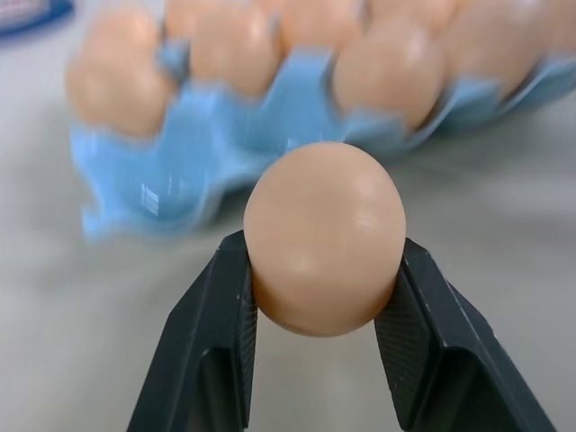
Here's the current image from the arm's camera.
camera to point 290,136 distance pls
14.2 cm
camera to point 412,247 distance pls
8.1 cm
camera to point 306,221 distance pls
7.5 cm
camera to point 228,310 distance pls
6.5 cm
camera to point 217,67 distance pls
14.5 cm
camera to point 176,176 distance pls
13.0 cm
